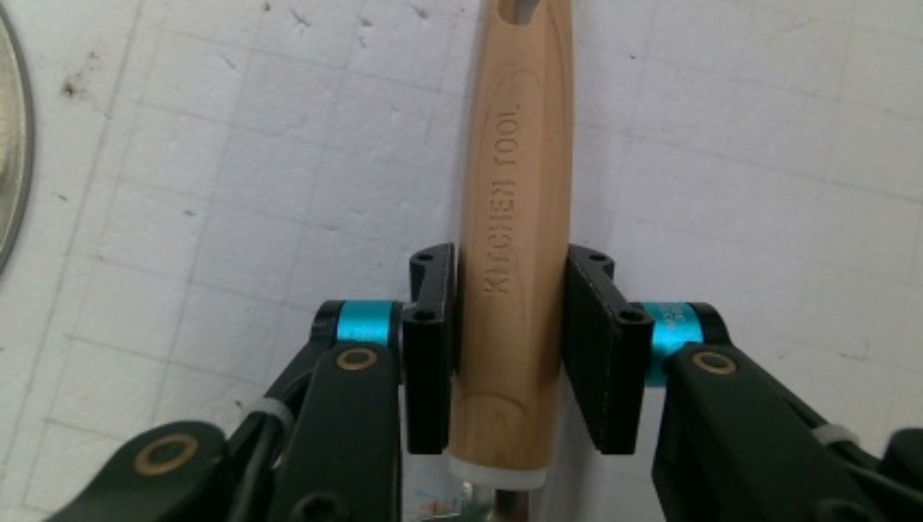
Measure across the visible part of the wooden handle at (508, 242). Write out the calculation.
Real size: about 1.9 cm
Endpoints: (462, 239), (567, 246)
Size in the image = sqrt((567 - 462)^2 + (246 - 239)^2) = 105 px
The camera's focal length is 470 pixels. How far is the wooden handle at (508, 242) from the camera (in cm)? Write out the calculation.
Distance from the camera = focal length * real size / size in the image = 470 * 1.9 / 105 = 8.5 cm
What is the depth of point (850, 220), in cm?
11.4
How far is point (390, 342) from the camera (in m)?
0.074
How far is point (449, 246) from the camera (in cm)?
10.5
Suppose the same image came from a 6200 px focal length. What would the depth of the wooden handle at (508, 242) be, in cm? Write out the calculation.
Distance from the camera = focal length * real size / size in the image = 6200 * 1.9 / 105 = 112.2 cm
